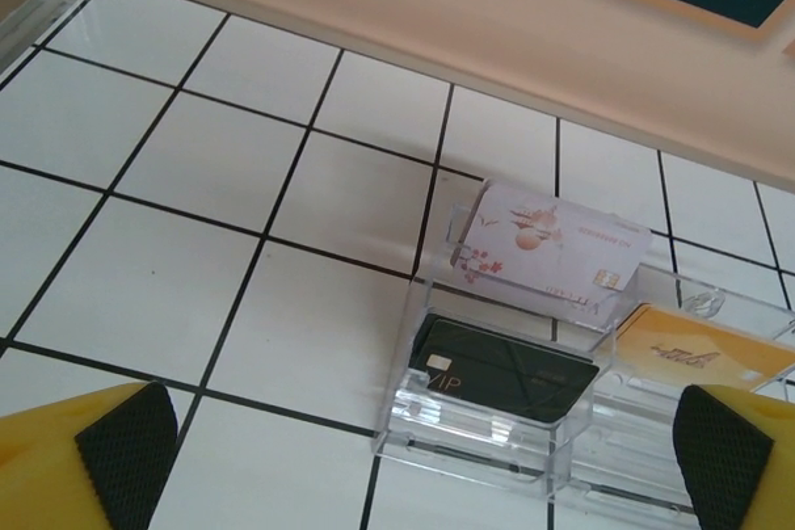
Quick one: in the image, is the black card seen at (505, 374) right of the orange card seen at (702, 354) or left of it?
left
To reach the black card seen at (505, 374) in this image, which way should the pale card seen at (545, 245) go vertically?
down
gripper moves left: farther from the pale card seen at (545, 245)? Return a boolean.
True
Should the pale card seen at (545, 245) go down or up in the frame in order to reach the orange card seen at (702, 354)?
down
